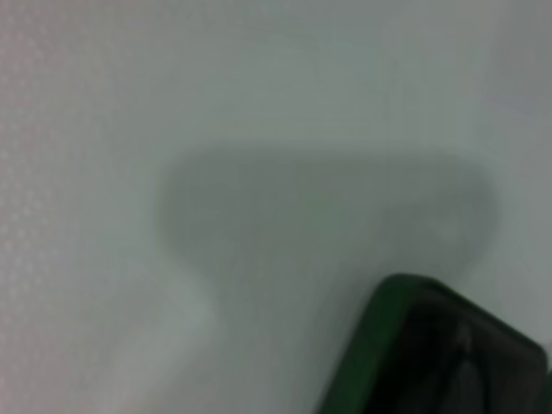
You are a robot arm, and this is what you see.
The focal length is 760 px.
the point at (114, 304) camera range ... 0.192 m
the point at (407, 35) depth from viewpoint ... 0.223 m
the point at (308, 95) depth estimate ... 0.210 m
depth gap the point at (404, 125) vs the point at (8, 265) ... 0.043 m
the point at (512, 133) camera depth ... 0.241 m
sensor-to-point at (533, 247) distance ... 0.247 m
